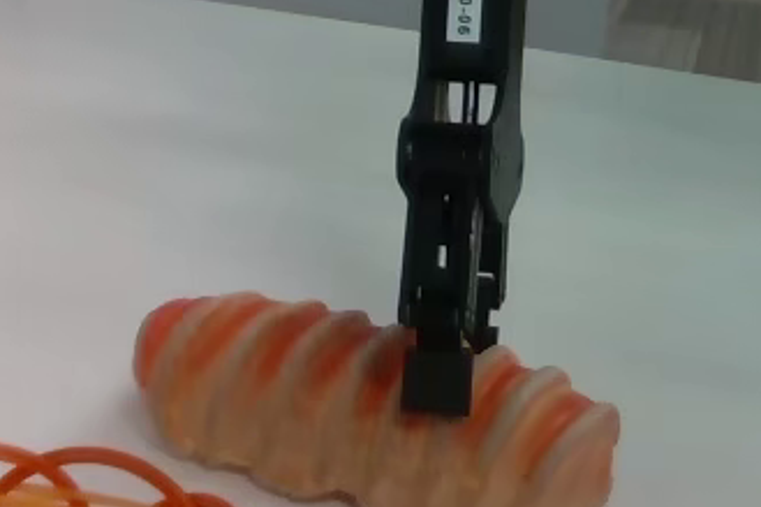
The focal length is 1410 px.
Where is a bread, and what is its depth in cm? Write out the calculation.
Pixel: (371, 415)
Edges: (135, 358), (610, 477)
Span in the image = sqrt((610 - 135)^2 + (477 - 358)^2) = 490 px
Real span ≈ 14.0 cm
Distance = focal length * real span / span in the image = 1410 * 14.0 / 490 = 40.3 cm
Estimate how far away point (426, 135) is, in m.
0.347
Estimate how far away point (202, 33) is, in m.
0.779
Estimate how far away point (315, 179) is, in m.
0.602
